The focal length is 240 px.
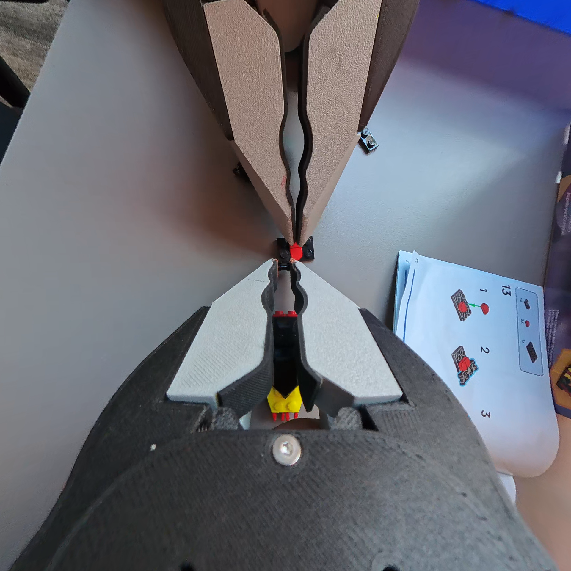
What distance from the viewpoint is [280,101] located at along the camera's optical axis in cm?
9.9

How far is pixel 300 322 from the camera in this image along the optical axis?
0.092 m

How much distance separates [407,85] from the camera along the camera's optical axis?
173mm

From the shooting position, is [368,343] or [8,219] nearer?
[368,343]

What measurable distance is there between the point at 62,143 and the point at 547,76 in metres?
0.348

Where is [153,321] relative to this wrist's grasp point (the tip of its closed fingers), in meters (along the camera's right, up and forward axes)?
(-0.085, -0.038, 0.003)

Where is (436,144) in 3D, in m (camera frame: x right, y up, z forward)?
(0.107, 0.100, 0.171)

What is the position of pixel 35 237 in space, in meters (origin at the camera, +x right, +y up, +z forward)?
(-0.164, 0.031, 0.157)

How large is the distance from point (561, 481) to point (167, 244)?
0.302m

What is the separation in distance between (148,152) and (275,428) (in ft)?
0.667

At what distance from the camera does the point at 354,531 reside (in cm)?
4.0

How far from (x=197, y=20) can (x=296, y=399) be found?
0.579ft

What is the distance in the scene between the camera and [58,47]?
0.166 m

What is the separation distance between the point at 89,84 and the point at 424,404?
262 mm

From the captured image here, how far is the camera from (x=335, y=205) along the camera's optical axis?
6.52 inches

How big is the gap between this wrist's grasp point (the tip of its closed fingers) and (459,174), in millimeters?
141

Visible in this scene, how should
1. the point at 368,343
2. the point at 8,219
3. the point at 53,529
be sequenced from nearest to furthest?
the point at 53,529 < the point at 368,343 < the point at 8,219

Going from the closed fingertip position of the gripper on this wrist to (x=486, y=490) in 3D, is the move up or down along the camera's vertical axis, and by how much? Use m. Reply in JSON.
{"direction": "down", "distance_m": 0.055}

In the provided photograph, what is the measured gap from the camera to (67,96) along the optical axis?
0.539 feet

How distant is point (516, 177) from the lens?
0.559 ft

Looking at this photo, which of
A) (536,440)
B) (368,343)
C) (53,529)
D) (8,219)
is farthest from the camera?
(8,219)

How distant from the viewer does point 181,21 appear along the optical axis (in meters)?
0.085

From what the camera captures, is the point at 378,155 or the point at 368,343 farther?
the point at 378,155

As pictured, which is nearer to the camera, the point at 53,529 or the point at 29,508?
the point at 53,529

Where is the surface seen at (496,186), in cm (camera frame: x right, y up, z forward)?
(14.9, 7.0, 17.0)

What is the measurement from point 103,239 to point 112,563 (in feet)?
0.560

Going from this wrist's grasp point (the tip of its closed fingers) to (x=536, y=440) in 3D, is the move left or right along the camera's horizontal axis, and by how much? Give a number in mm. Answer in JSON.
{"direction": "right", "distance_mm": 143}
